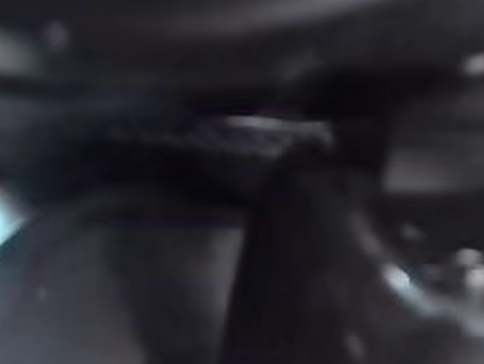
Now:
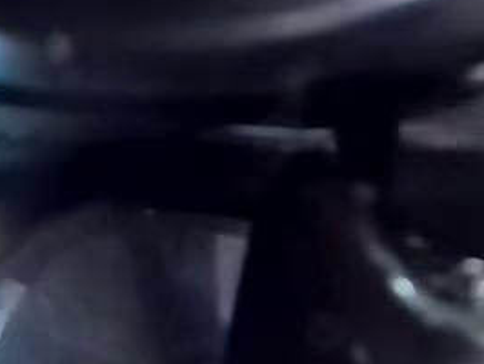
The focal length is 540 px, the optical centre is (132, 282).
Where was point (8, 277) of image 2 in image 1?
moved
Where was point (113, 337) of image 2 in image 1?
moved
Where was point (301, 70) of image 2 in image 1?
on the gripper
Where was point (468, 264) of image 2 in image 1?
on the gripper
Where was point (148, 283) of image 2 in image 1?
moved
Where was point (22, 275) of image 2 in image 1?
moved
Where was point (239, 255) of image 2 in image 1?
moved
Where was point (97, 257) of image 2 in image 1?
moved
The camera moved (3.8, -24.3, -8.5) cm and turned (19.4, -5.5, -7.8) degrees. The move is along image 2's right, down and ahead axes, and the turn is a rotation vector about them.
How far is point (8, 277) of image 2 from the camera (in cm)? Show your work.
Match in image 1: it moved, so can't triangulate
Depth by eye ≈ 7.7 cm
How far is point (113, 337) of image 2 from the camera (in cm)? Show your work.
Match in image 1: it moved, so can't triangulate
Depth by eye ≈ 8.3 cm
